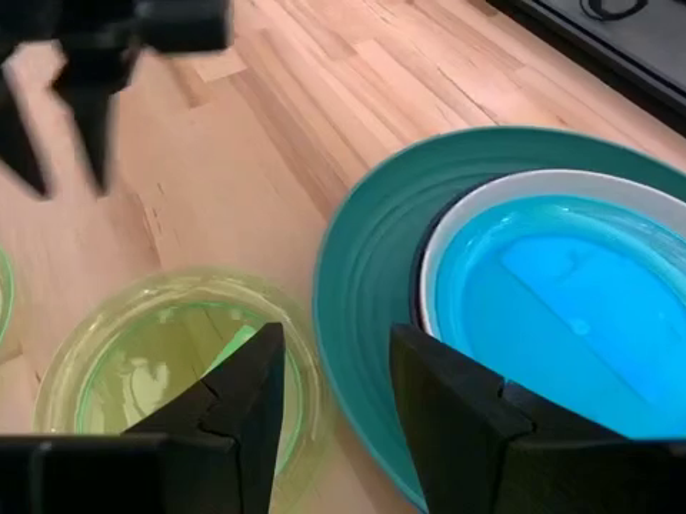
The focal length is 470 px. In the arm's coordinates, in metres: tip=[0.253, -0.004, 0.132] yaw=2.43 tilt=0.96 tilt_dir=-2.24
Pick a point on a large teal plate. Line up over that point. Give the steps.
Large teal plate: pixel (393, 204)
Spot straight below the gripper: (337, 463)
Offset right in the picture: about 0.040 m
Offset up in the picture: about 0.144 m
Picture right, in the arm's axes = (cos(yaw), sin(yaw)) = (cos(2.43), sin(2.43)) = (-0.757, 0.653)
Picture up, in the arm's axes = (-sin(yaw), cos(yaw)) = (-0.653, -0.757)
Move = offset right * picture right + offset up * picture up = 0.040 * (-0.757, 0.653) + 0.144 * (-0.653, -0.757) = (-0.124, -0.083) m
Goal = tip + move = (0.253, -0.004) + (-0.124, -0.083) = (0.129, -0.087) m
Distance to move = sqrt((-0.124)^2 + (-0.083)^2) = 0.149 m
Lined up to begin with (within 0.02 m)? 0.149 >= 0.02, so no
